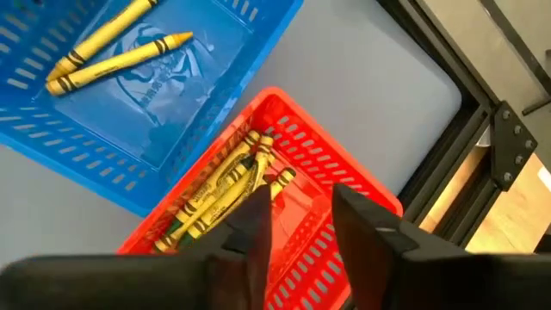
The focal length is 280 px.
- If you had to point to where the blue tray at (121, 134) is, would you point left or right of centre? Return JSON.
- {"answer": "left"}
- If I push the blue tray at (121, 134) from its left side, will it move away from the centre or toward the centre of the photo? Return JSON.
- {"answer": "toward the centre"}
